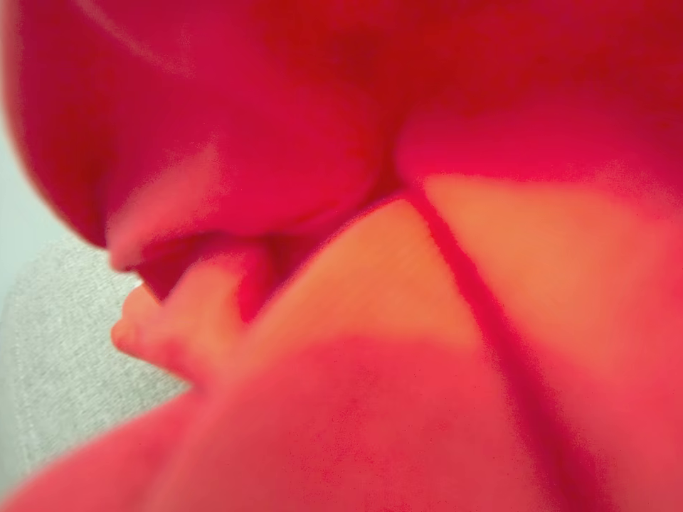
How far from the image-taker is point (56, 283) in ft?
0.77

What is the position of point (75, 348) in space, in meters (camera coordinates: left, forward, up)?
(0.141, 0.197, -0.049)

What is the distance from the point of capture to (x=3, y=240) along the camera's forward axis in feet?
1.54

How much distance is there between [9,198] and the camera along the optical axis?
1.474 ft

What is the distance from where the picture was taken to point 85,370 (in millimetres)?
187

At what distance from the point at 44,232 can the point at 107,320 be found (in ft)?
1.31

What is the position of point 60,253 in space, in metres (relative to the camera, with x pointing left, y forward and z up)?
(0.191, 0.254, 0.002)

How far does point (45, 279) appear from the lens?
0.792ft

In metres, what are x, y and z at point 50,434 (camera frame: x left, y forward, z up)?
(0.138, 0.175, -0.085)

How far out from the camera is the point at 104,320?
20.2 cm

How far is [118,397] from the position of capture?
0.17 m

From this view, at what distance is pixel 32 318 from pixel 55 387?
6.0 centimetres

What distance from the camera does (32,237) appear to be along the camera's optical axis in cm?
48.7

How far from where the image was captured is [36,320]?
221mm
